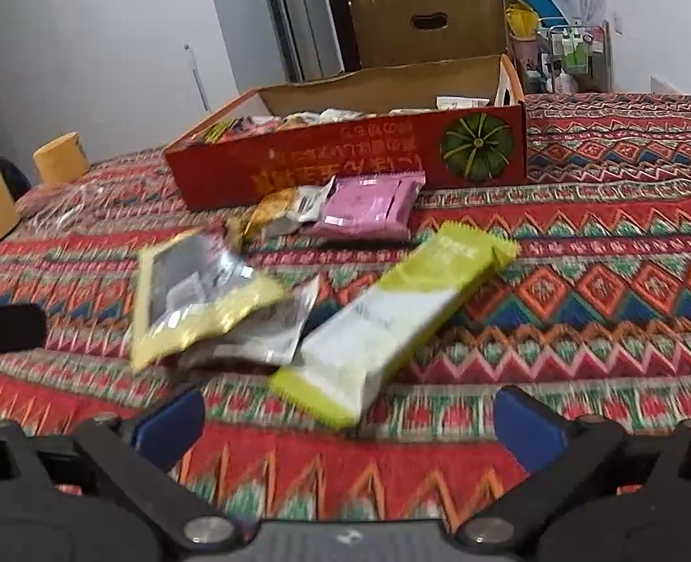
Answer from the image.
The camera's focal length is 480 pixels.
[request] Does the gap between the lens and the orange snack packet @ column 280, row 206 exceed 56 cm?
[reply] Nope.
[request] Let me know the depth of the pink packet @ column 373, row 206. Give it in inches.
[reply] 13.3 in.
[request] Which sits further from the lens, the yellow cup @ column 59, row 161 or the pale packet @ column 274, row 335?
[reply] The yellow cup.
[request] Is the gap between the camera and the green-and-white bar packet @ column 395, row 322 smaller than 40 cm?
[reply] Yep.
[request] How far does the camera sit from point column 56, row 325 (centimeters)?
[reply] 34.1 cm.
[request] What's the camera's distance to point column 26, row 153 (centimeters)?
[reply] 336.7 cm.
